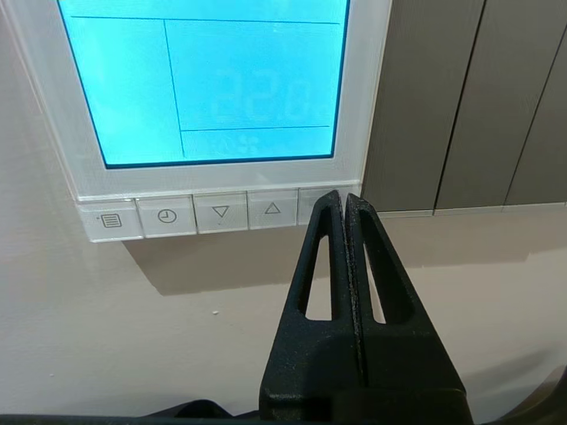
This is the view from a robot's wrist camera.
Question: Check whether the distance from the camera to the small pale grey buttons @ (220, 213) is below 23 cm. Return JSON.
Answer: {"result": true}

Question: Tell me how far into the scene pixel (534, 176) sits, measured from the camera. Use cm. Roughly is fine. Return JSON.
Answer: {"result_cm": 13}

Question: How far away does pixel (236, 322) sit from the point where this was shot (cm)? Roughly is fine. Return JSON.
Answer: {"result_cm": 18}

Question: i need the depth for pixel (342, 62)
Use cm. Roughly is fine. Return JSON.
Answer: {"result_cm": 10}

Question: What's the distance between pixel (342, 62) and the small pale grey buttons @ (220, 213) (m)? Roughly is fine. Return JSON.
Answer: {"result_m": 0.06}

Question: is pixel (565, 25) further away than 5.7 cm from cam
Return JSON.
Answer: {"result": true}

